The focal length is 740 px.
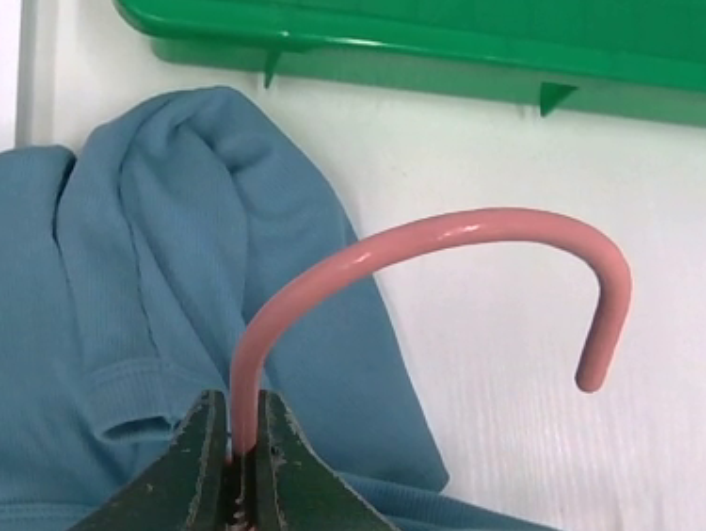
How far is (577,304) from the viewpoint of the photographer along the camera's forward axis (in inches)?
13.44

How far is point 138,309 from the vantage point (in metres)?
0.252

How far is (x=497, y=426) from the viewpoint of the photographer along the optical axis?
321 mm

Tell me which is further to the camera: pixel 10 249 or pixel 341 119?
pixel 341 119

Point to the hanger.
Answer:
(411, 241)

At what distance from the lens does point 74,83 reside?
300 millimetres

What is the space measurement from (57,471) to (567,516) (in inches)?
8.39

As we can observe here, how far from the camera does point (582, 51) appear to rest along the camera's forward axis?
0.964 feet

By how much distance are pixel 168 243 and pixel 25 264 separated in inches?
1.95

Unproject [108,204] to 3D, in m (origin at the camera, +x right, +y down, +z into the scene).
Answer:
(-0.086, -0.022, 0.252)

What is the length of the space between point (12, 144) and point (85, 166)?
40mm

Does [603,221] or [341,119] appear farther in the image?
[603,221]

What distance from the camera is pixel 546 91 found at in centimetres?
33.0

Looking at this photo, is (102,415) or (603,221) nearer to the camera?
(102,415)

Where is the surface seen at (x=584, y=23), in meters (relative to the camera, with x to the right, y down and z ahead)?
(0.108, -0.114, 0.369)

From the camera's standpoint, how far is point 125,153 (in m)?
0.267

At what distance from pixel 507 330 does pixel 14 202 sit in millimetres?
209

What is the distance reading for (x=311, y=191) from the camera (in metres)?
0.293
